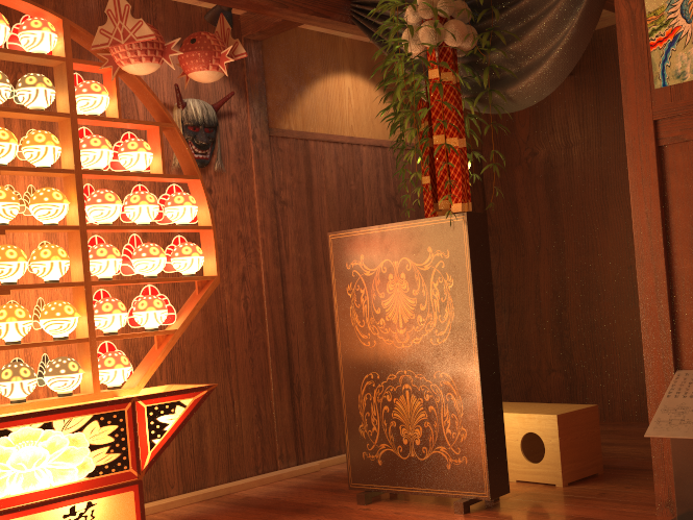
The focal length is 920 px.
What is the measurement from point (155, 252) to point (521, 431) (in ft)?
5.99

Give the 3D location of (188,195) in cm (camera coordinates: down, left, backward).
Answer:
(-28, 68, -413)

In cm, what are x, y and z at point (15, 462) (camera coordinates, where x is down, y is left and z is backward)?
(71, 116, -339)

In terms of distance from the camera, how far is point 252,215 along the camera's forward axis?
5.13m

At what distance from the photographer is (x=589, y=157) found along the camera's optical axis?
5.88 metres

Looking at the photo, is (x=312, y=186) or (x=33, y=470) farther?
(x=312, y=186)

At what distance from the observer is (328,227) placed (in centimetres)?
550

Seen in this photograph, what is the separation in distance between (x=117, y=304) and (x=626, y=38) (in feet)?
7.44

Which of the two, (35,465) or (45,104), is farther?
(45,104)

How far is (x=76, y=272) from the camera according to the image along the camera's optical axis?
3.81 meters

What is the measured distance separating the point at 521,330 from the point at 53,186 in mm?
3284

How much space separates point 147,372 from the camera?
12.8ft

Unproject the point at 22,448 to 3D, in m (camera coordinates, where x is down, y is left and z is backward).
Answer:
(0.67, 1.14, -3.41)

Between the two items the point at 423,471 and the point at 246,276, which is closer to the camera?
the point at 423,471

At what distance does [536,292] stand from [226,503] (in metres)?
2.71

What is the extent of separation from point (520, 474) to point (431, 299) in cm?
101

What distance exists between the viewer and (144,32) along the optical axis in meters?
3.67

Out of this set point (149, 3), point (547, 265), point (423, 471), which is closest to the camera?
point (423, 471)

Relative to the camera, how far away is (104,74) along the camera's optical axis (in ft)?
13.1

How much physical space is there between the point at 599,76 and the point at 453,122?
229cm

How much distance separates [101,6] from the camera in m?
4.65

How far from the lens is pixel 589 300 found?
233 inches

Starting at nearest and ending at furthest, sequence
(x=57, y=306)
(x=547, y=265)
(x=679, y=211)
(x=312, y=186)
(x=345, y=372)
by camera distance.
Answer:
1. (x=679, y=211)
2. (x=57, y=306)
3. (x=345, y=372)
4. (x=312, y=186)
5. (x=547, y=265)
